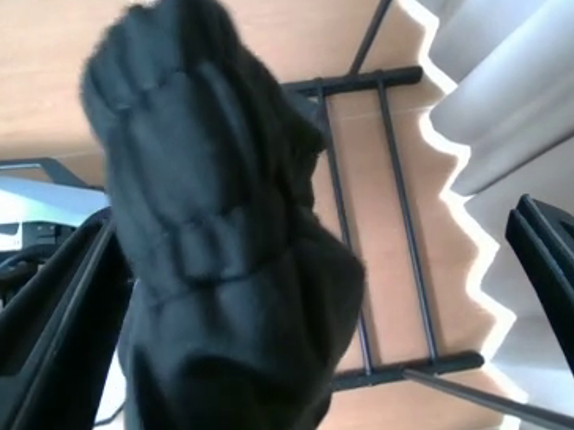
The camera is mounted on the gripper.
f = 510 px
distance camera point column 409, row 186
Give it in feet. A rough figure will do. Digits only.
5
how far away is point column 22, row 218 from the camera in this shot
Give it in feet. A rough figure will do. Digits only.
3
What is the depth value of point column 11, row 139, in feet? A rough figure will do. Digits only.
4
